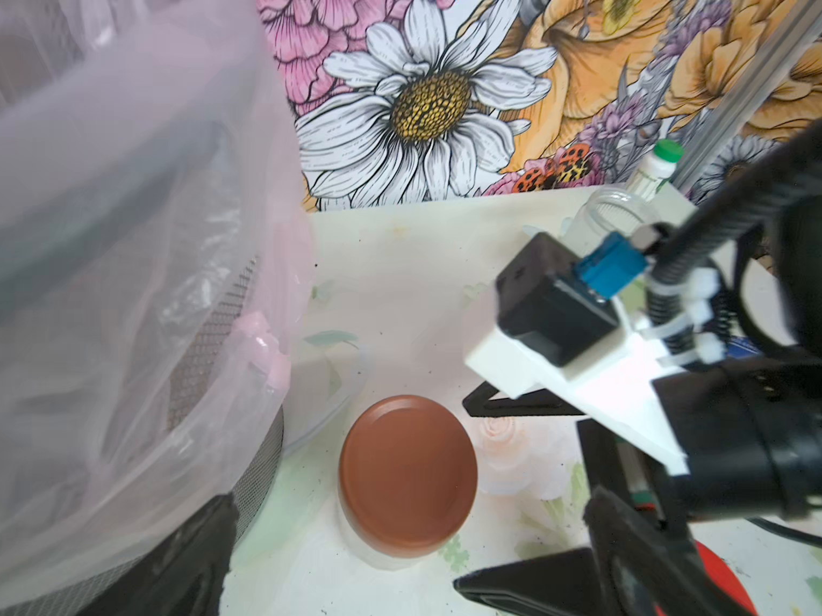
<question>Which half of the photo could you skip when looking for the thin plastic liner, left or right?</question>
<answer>right</answer>
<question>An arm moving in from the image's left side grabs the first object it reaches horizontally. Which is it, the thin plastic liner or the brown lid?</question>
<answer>the thin plastic liner</answer>
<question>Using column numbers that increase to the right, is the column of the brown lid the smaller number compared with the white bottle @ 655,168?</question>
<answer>yes</answer>
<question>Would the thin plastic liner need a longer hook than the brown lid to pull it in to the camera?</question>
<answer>no</answer>
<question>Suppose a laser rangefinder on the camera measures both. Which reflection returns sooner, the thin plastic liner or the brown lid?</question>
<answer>the thin plastic liner</answer>
